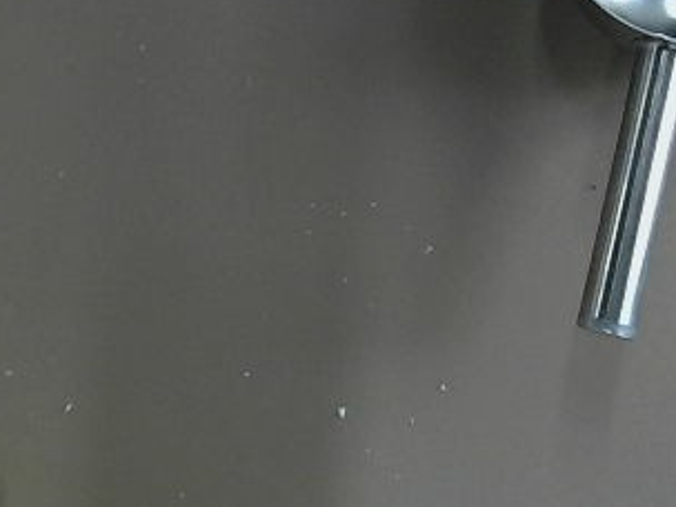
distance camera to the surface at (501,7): 0.366 m
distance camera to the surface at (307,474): 0.377 m
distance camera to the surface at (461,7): 0.368 m
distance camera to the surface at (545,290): 0.366 m
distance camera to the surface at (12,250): 0.388 m
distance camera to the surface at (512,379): 0.368 m
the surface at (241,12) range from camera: 0.377 m
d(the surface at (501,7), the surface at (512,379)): 0.135 m
